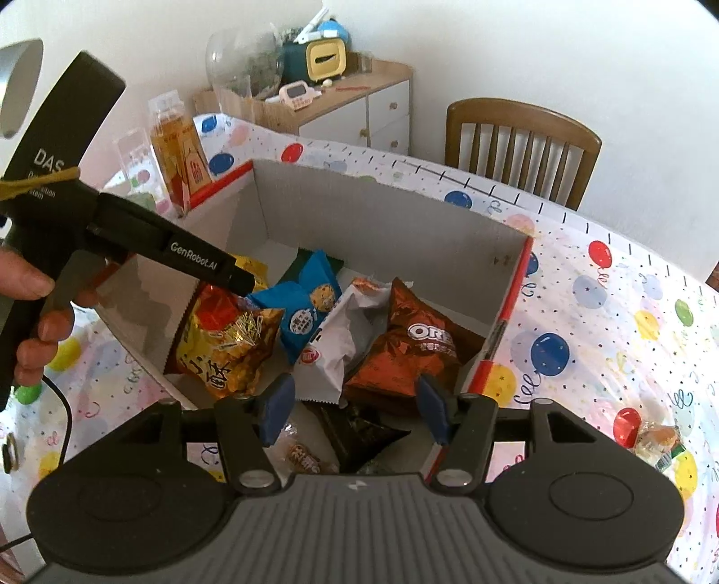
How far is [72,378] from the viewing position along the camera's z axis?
0.258 metres

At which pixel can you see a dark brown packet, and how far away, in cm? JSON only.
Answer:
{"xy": [360, 431], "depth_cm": 20.7}

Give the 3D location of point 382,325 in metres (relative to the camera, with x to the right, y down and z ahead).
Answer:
(0.021, 0.019, 0.258)

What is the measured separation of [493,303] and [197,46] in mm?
890

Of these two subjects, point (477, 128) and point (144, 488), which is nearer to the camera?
point (144, 488)

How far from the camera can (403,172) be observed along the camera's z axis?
472 millimetres

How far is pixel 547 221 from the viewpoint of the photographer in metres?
0.393

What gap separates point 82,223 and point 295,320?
6.73 inches

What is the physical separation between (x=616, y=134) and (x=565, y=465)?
3.638ft

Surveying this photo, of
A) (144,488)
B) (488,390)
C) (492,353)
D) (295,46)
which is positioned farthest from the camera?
(295,46)

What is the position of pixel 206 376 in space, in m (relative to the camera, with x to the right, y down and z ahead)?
(-0.105, 0.053, 0.216)

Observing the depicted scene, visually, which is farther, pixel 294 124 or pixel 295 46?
pixel 295 46

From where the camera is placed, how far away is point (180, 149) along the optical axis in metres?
0.367

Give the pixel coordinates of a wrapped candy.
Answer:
(656, 443)

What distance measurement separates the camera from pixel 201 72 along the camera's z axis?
0.653 metres

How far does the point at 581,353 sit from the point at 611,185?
0.909m

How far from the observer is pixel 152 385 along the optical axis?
26.3cm

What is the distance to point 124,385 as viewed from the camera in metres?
0.262

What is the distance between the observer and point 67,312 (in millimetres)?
133
